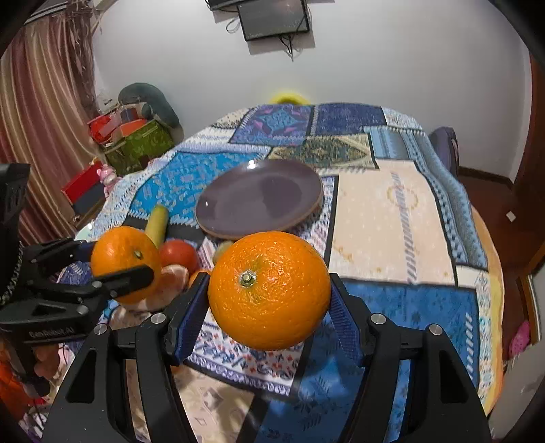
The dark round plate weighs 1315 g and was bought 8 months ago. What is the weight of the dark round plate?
The dark round plate weighs 1315 g.
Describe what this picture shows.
A black gripper is in front of a table with a patchwork-patterned cloth, a dark round plate and some fruit and vegetables, in a room with pale walls and a curtain.
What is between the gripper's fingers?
An orange
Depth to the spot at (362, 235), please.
246 millimeters
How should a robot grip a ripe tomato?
Gently, without squeezing
